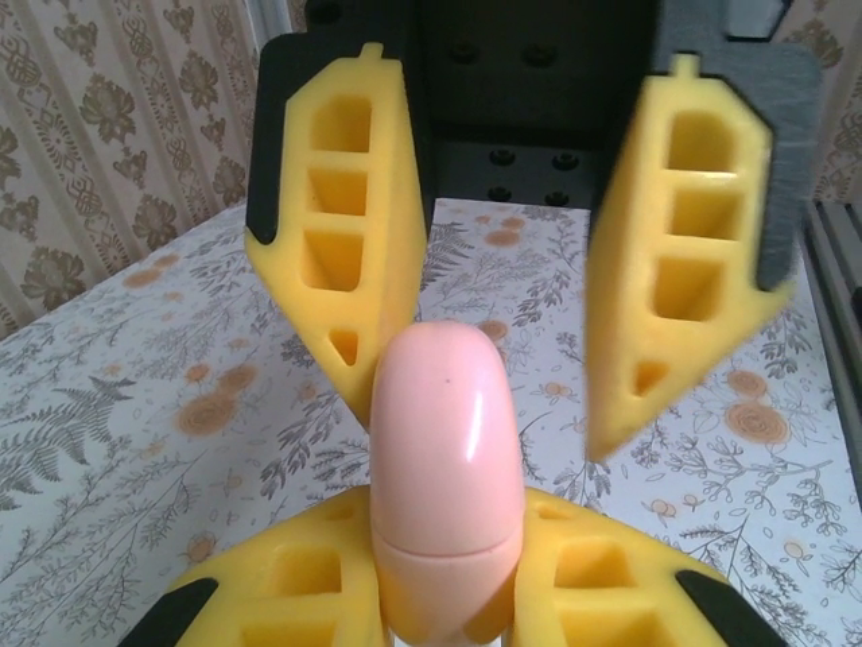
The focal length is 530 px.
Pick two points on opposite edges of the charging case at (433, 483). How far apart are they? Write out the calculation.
Actual size ~ 2.0 cm
Endpoints: (371, 487), (521, 478)
Size in the image = sqrt((521 - 371)**2 + (487 - 478)**2) = 150 px
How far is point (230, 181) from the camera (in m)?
0.77
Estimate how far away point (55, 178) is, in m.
0.54
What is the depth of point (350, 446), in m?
0.37
